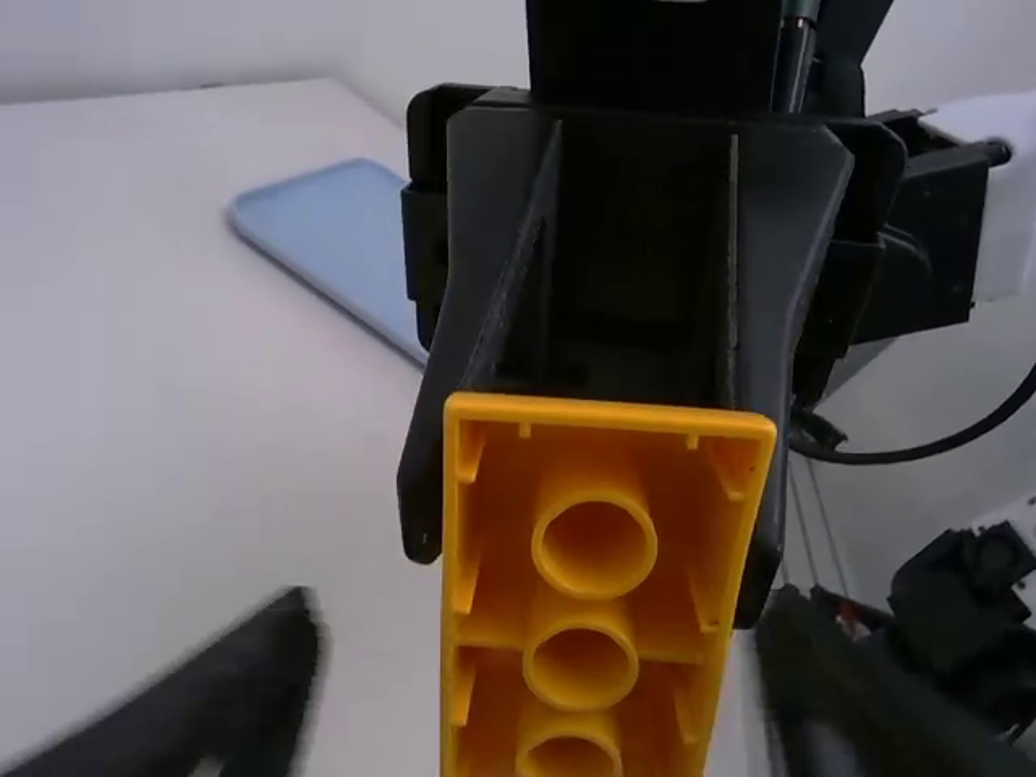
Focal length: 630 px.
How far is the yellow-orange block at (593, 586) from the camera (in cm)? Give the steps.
Real span: about 3.2 cm
Edges: (444, 585), (739, 588)
Span in the image = sqrt((739 - 444)^2 + (588 - 585)^2) = 295 px
Distance from the camera = focal length * real span / span in the image = 630 * 3.2 / 295 = 6.8 cm
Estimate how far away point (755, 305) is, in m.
0.088
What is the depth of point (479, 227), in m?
0.098
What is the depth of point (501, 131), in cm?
11.3
